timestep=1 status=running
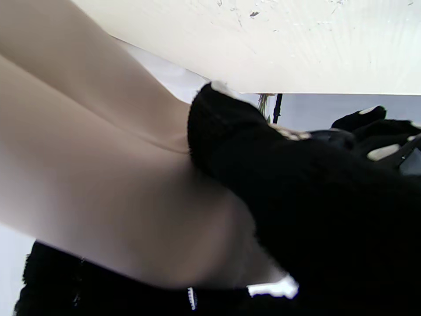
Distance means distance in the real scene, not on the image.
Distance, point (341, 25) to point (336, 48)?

A string stretched from point (341, 25) to point (336, 48) would measure 0.089 metres.

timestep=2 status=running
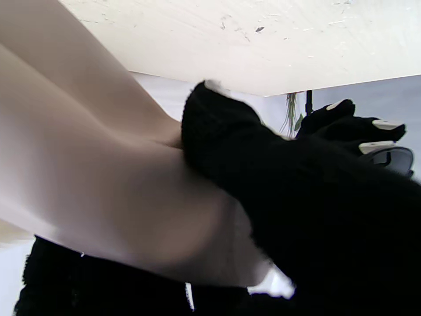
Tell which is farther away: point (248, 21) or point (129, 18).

Of point (248, 21) and point (129, 18), the more remote from the camera is point (248, 21).

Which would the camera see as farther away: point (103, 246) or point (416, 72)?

Looking at point (103, 246) and point (416, 72), the one further back is point (416, 72).

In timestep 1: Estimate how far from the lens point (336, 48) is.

The scene depth at point (336, 48) is 0.429 metres.

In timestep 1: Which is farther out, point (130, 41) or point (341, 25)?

Between point (130, 41) and point (341, 25), the more distant from the lens is point (130, 41).

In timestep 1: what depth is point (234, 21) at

Point (234, 21) lies at roughly 0.352 metres from the camera.

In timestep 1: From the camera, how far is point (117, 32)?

Point (117, 32) appears at a camera distance of 0.404 metres.

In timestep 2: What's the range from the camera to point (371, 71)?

The distance from the camera to point (371, 71) is 0.634 metres.

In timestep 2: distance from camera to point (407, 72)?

Point (407, 72) sits 0.662 metres from the camera.

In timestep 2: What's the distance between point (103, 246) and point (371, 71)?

The 3D distance between point (103, 246) and point (371, 71) comes to 0.737 metres.

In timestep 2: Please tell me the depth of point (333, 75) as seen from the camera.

Looking through the camera, point (333, 75) is about 0.650 metres away.

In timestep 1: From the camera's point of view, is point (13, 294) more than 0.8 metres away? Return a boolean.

false

